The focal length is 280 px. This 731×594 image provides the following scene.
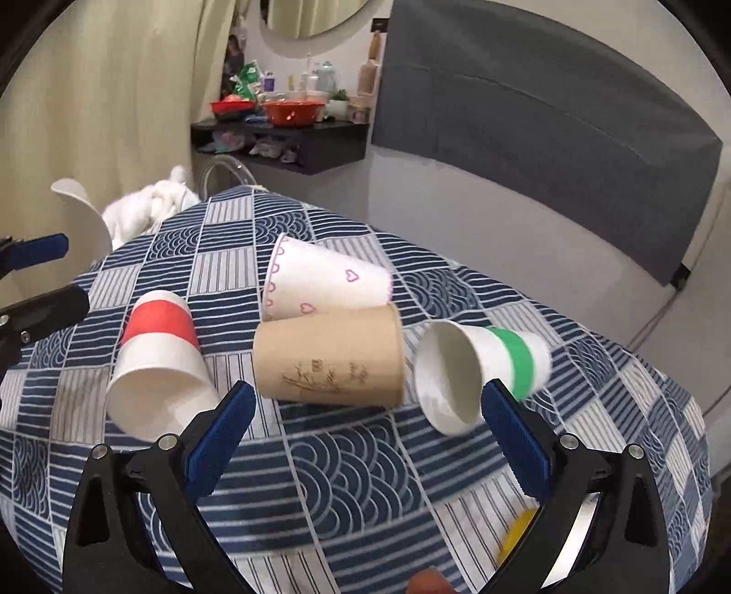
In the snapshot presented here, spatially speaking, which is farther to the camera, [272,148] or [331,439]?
[272,148]

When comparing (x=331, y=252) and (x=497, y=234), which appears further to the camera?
(x=497, y=234)

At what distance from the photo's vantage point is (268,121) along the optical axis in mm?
698

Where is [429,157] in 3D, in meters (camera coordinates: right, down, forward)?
(0.204, -0.462, 0.787)

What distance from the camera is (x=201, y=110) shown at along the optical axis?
0.79 m

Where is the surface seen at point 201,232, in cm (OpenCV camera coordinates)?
(-21.6, -9.5, 31.8)

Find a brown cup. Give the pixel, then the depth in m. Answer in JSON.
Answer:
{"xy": [329, 361], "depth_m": 0.150}

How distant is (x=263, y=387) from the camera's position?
153mm

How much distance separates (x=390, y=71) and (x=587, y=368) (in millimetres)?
930

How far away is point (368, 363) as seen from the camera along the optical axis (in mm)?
149

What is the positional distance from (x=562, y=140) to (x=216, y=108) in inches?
44.69

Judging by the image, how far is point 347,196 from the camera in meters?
1.03

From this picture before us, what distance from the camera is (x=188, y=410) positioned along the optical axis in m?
0.13

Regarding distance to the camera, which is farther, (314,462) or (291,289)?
(291,289)

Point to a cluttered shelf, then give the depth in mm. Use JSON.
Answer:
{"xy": [283, 133], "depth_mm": 628}

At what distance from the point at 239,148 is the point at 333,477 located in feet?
3.28

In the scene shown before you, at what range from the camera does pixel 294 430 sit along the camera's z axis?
16.6 centimetres

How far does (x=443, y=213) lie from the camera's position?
0.87 metres

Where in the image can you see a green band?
(519, 361)

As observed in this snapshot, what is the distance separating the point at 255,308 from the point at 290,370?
110 mm
